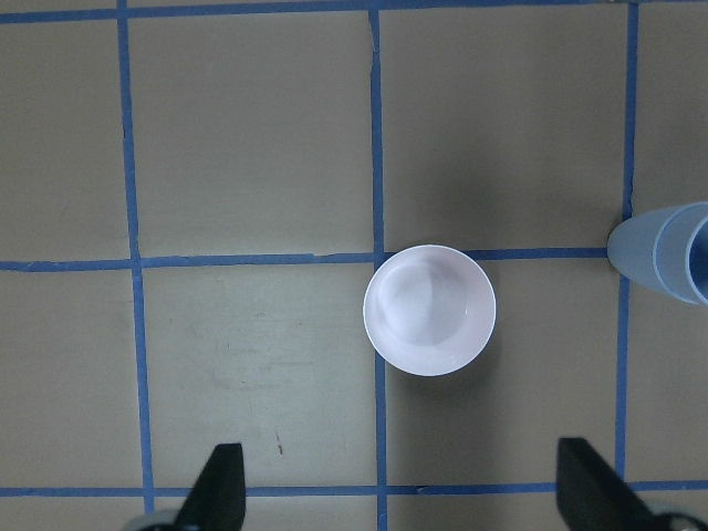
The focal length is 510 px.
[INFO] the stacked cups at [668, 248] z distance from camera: 37.6 cm
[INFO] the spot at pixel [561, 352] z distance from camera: 50.7 cm
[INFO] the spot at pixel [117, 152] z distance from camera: 49.7 cm
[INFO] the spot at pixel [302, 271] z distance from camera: 50.5 cm
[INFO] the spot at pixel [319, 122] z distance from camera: 49.1 cm
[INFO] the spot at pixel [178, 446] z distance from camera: 52.4 cm
